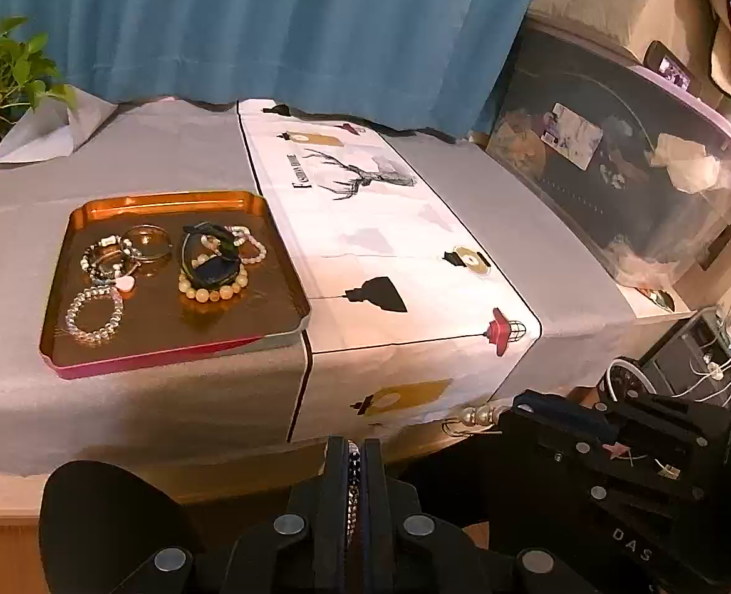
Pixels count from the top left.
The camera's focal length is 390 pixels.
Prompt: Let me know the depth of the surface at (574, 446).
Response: Approximately 14.6 centimeters

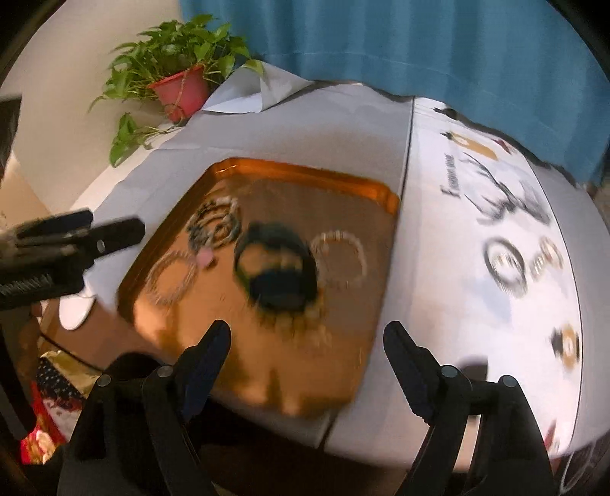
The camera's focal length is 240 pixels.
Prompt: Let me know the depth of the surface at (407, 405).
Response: Approximately 13.9 centimeters

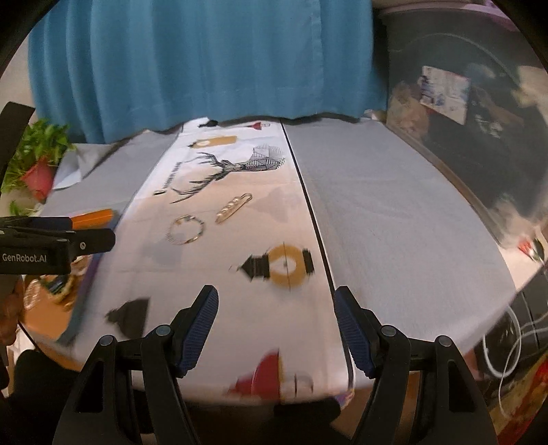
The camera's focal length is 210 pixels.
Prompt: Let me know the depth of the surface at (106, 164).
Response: Approximately 49.0 centimeters

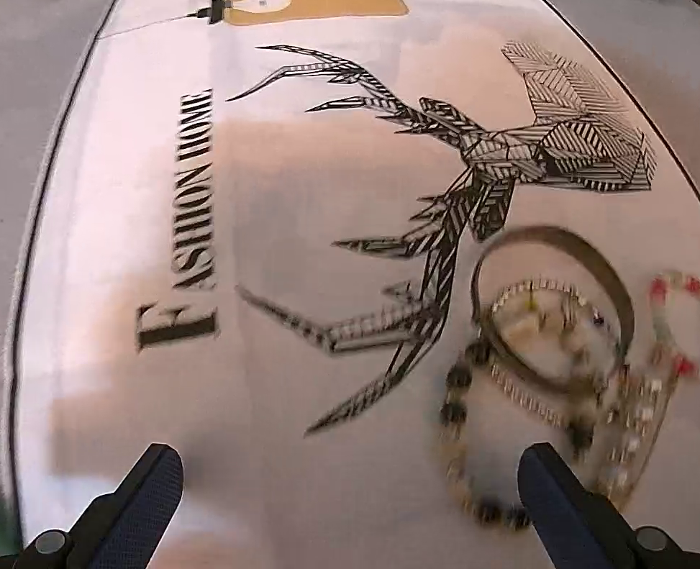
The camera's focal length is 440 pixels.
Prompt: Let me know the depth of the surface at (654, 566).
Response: Approximately 5.3 centimeters

